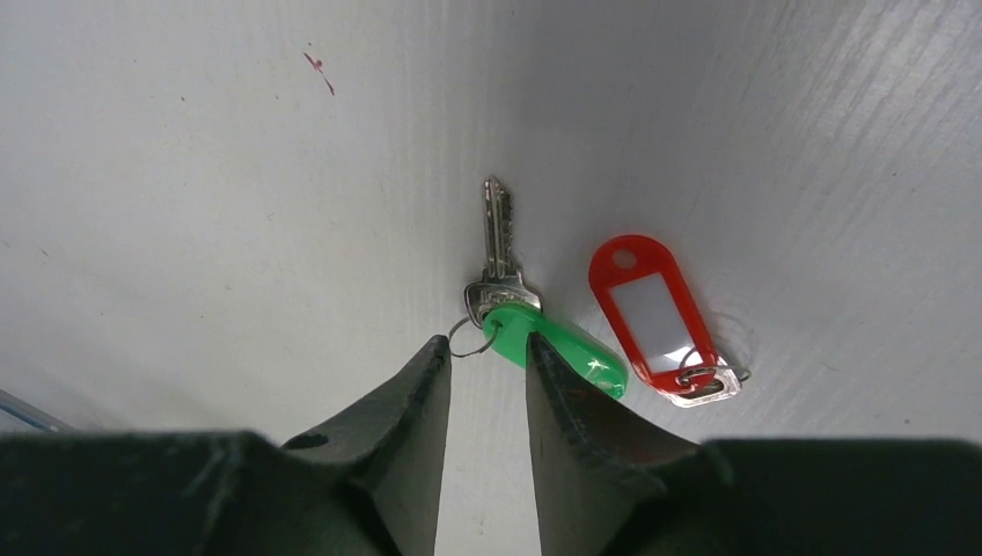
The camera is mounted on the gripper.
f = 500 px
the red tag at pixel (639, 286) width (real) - 0.023 m
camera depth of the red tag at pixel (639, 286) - 0.128 m
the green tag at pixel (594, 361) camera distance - 0.148 m
